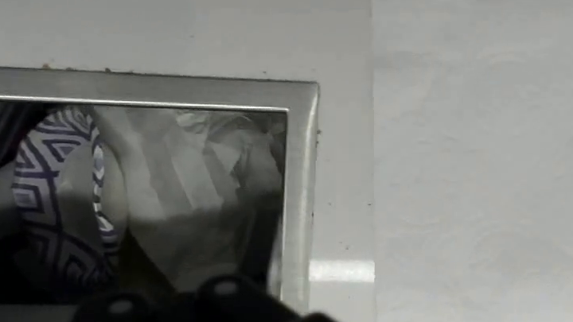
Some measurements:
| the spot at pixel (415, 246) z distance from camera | 36cm |
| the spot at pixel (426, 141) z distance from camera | 35cm |
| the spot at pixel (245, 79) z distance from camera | 35cm |
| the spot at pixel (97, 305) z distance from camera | 11cm |
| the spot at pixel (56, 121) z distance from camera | 54cm |
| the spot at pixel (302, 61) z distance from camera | 35cm |
